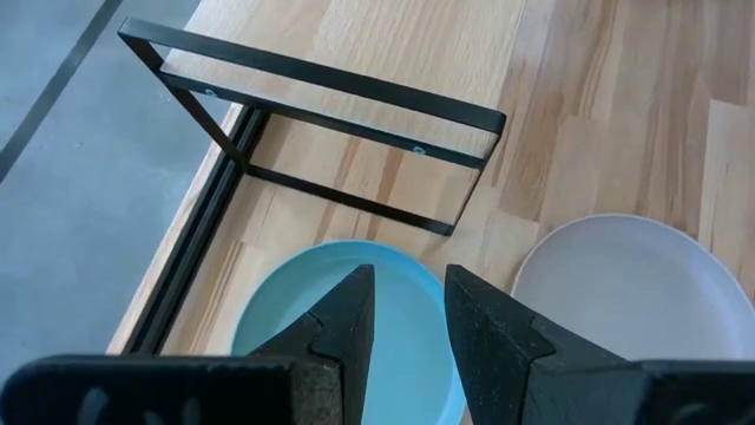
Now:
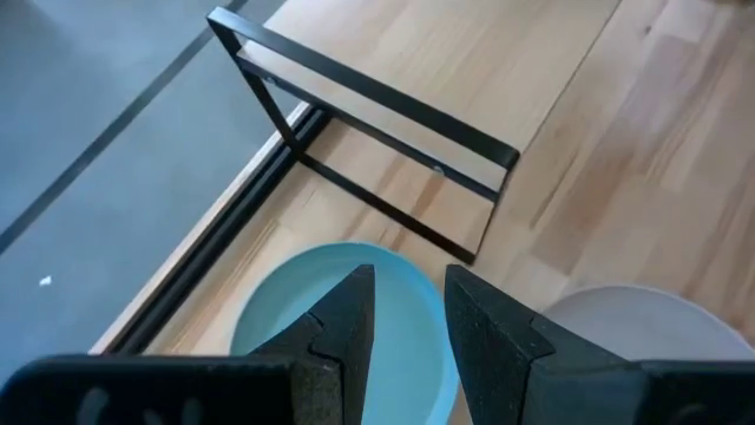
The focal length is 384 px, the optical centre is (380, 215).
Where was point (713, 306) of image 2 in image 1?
[660, 216]
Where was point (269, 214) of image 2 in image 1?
[229, 236]
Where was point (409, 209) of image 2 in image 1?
[375, 196]
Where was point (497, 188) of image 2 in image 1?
[484, 155]
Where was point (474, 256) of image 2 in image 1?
[453, 227]
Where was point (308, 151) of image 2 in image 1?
[252, 161]
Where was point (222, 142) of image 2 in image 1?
[130, 172]
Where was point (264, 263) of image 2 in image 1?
[239, 289]
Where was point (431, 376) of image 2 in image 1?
[440, 350]
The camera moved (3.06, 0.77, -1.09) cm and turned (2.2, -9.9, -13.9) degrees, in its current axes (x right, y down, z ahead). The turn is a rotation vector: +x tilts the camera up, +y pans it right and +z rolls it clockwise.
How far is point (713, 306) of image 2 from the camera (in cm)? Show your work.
Same point in image 1: (660, 216)
Lens distortion: small
Without the rotation = (660, 216) rotated by (-2.2, 9.9, 13.9) degrees = (766, 319)
Shift in x = 766 − 713 = 53 px
Pixels from centre = 766 − 380 = 386 px
Depth = (focal length × move right − pixels from centre × move ahead) / shift = (384 × 3.06 − 386 × (-1.09)) / 53 = (1175.04 − (-420.74)) / 53 = 1595.78 / 53 = 30.1 cm
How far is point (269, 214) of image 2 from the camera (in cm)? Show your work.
Same point in image 1: (229, 236)
Lens distortion: small
Without the rotation = (229, 236) rotated by (-2.2, 9.9, 13.9) degrees = (298, 222)
Shift in x = 298 − 269 = 29 px
Pixels from centre = 298 − 380 = -82 px
Depth = (focal length × move right − pixels from centre × move ahead) / shift = (384 × 3.06 − (-82) × (-1.09)) / 29 = (1175.04 − 89.38) / 29 = 1085.66 / 29 = 37.4 cm
